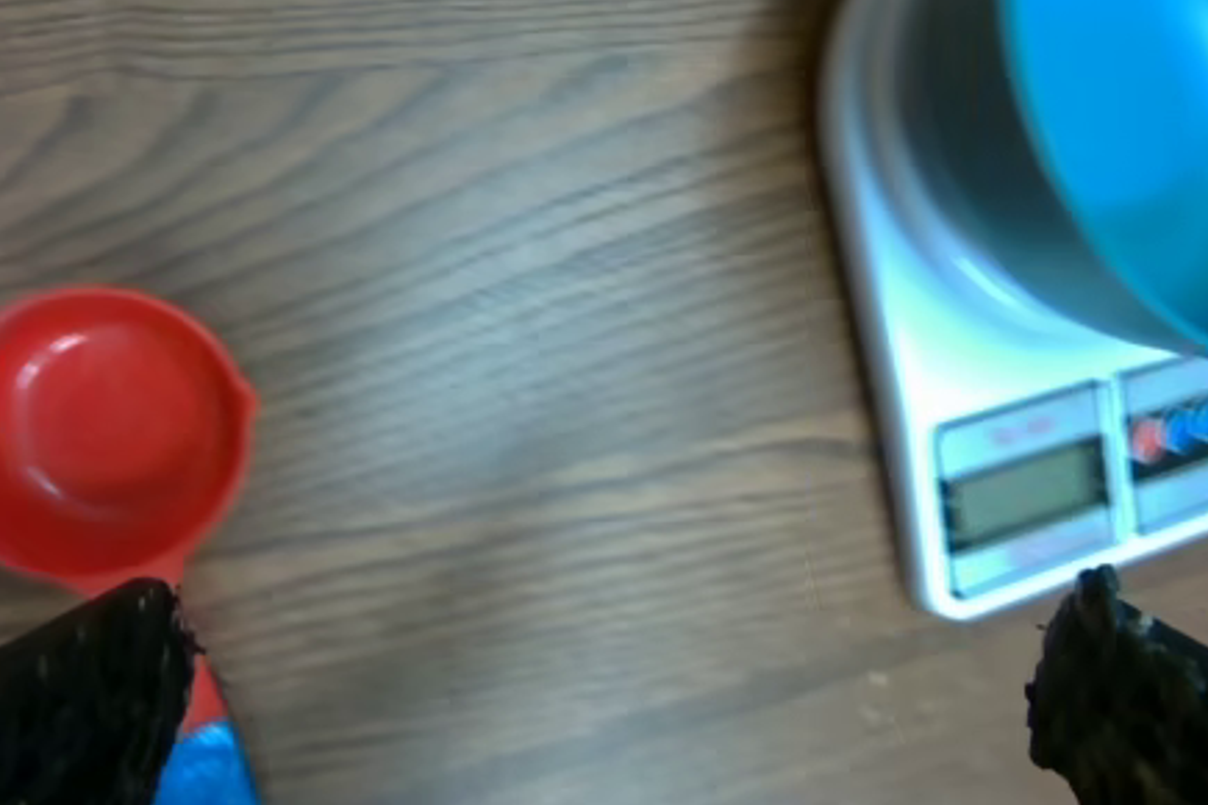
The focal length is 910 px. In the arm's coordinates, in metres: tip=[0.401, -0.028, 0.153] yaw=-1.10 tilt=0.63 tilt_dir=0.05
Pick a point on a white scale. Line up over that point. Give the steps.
White scale: at (1087, 448)
Spot straight below the gripper: (459, 496)
Error right in the image ≈ 0.193 m
Error up in the image ≈ 0.014 m
Image right, in the arm's axes = (cos(yaw), sin(yaw)) = (cos(-1.10), sin(-1.10)) = (0.454, -0.891)
Image up, in the arm's axes = (-sin(yaw), cos(yaw)) = (0.891, 0.454)
Move = error right × image right + error up × image up = 0.193 × (0.454, -0.891) + 0.014 × (0.891, 0.454) = (0.100, -0.166) m
New position = tip + move = (0.401, -0.028) + (0.100, -0.166) = (0.501, -0.194) m
Length of the move = √(0.100² + (-0.166)²) = 0.194 m
Lined up to begin with (within 0.02 m)? 0.194 ≥ 0.02, so no
